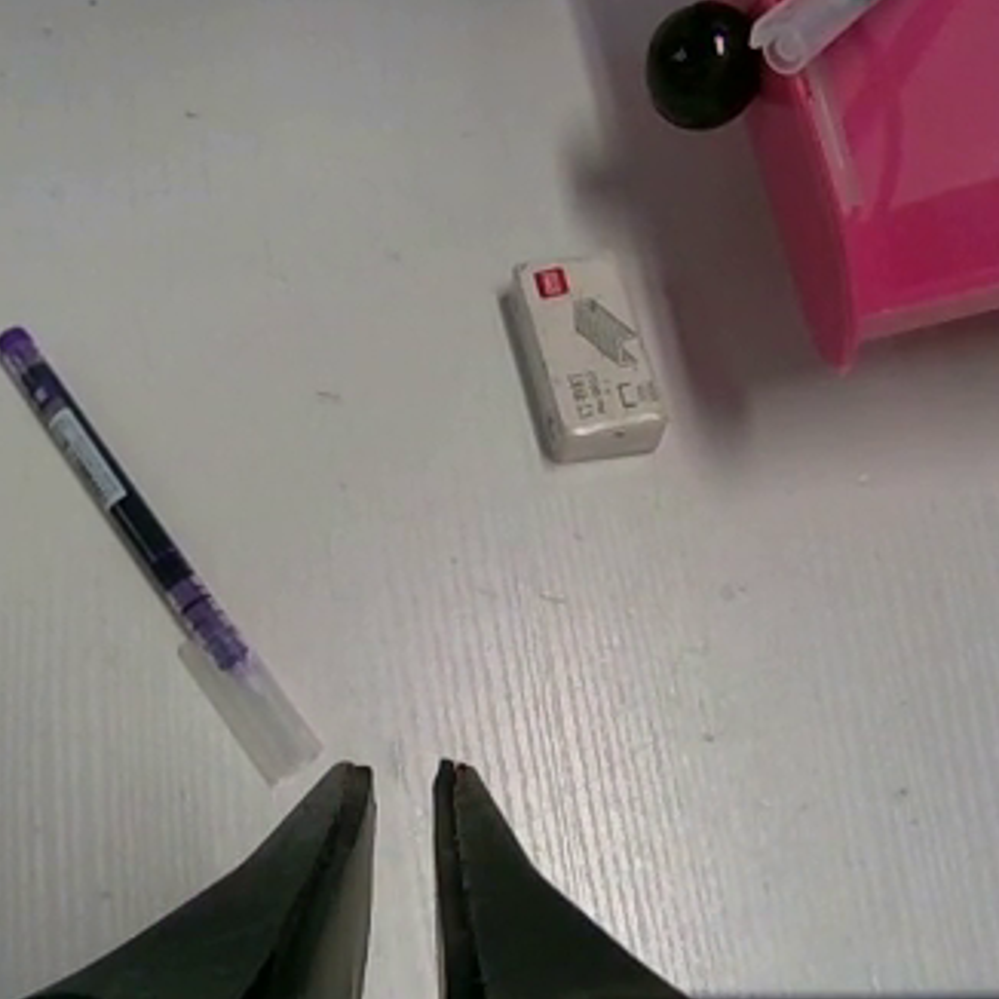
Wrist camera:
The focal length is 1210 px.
**Question:** right of the claw: the small white eraser?
A: No
B: Yes
**Answer:** B

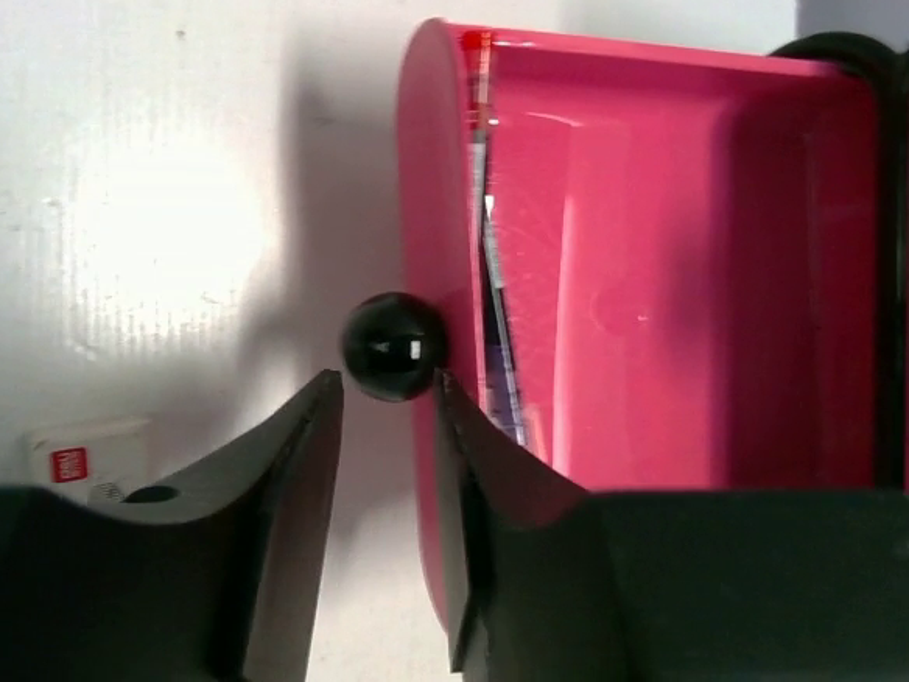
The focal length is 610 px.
**Question:** right of the claw: the white box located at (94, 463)?
A: No
B: Yes
**Answer:** A

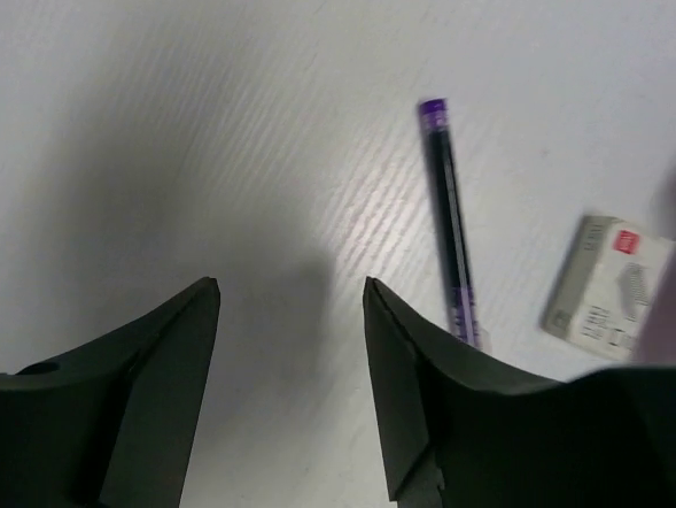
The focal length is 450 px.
**Question:** right of the claw: the red label?
A: Yes
B: No
**Answer:** A

